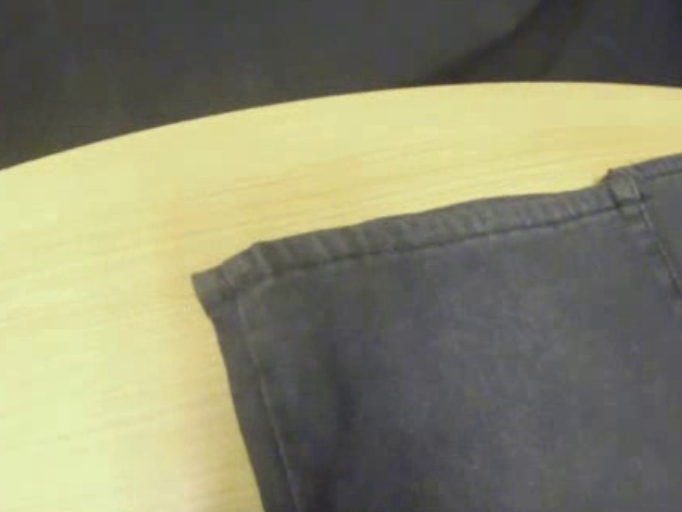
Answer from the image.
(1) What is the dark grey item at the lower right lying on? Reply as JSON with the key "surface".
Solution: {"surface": "wood-grain table"}
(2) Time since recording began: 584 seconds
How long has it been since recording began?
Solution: 584 seconds
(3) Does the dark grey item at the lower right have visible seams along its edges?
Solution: Yes, seams can be seen along its edges.
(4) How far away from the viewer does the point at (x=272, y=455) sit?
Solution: 6.6 inches
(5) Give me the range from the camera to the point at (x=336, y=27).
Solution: 28.3 inches
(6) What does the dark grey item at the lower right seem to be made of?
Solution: Denim-like fabric
